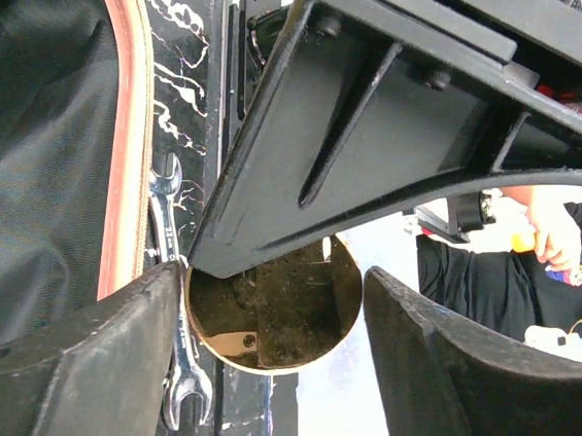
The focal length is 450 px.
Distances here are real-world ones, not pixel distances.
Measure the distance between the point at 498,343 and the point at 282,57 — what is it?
74 mm

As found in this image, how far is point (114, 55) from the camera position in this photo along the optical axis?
8.34 inches

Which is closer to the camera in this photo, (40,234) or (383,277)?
(383,277)

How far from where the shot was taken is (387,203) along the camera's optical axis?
12.4 cm

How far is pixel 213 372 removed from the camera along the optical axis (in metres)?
0.387

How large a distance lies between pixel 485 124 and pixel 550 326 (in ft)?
4.011

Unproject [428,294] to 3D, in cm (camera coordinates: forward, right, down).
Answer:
(120.4, 36.6, 20.6)

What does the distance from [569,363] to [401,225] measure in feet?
2.649

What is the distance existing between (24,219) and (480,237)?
1187 millimetres

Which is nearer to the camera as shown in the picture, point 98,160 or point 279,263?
point 279,263

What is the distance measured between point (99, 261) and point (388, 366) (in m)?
0.137

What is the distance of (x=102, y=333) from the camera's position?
3.36 inches

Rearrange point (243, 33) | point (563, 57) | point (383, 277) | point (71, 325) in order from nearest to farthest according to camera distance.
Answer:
point (71, 325) → point (563, 57) → point (383, 277) → point (243, 33)

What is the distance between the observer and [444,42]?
0.099 meters

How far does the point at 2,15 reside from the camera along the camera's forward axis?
0.226 m

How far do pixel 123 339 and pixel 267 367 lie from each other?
0.186 ft

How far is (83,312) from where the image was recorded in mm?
98

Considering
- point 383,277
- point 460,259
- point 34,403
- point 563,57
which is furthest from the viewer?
point 460,259

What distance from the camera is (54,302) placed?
0.617ft

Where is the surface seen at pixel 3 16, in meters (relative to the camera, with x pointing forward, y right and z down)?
(0.226, -0.151, -0.106)

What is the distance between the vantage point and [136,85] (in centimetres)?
20.5

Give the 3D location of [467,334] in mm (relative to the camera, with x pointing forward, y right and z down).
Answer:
(88, 34, 23)

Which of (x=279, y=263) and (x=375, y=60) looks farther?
(x=279, y=263)
